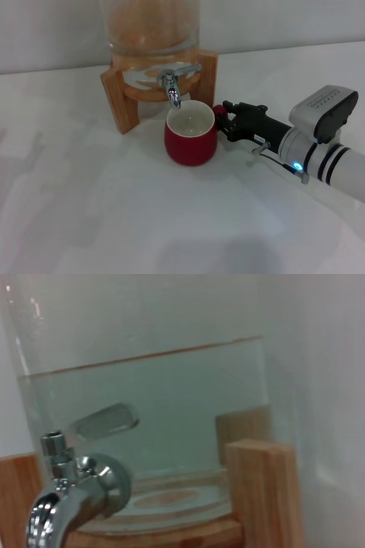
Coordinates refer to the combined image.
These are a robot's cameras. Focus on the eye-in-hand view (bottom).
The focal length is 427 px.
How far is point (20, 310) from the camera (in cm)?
22.6
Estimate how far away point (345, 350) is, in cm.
31.9
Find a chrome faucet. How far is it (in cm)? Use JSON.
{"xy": [66, 507], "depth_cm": 18.9}
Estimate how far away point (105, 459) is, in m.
0.212
